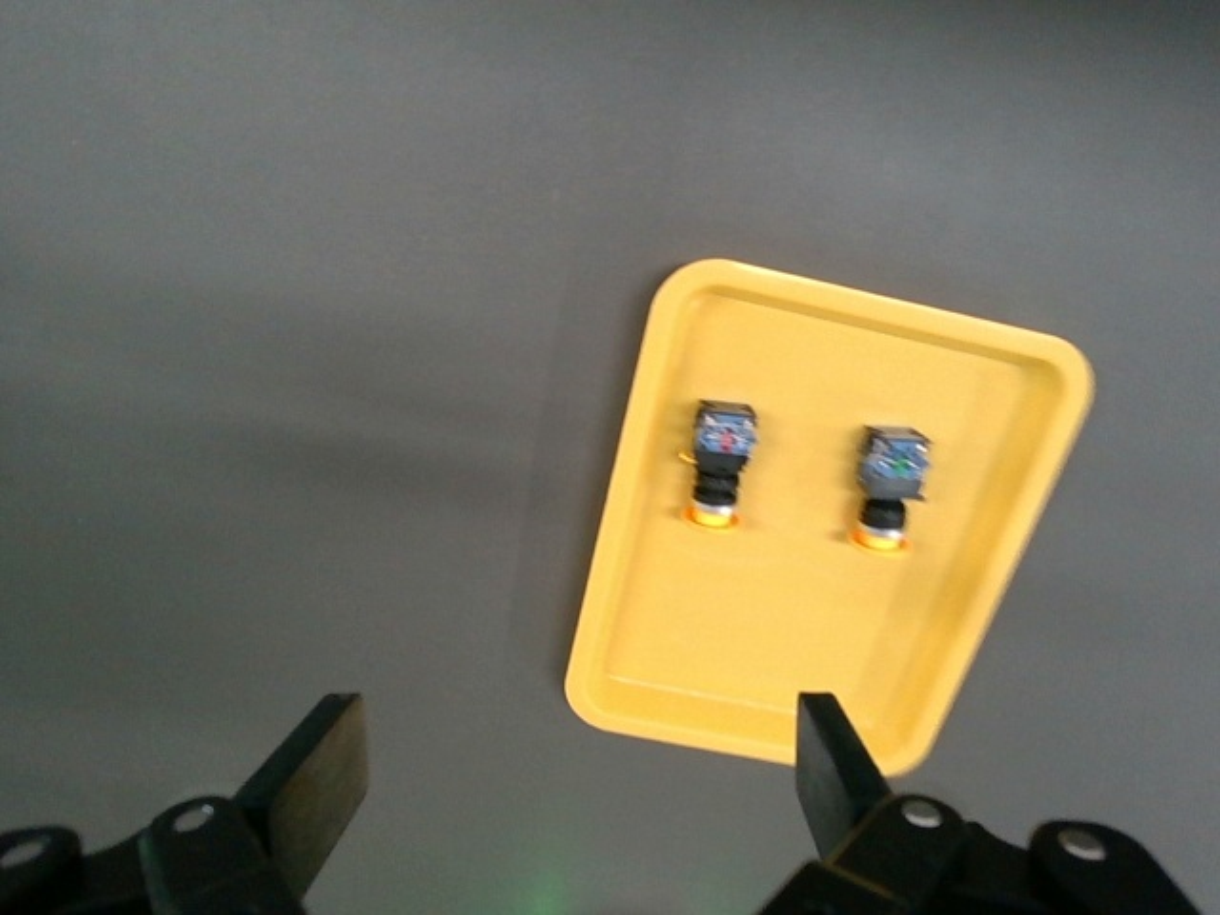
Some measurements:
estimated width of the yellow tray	10.5in
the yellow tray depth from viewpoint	20.7in
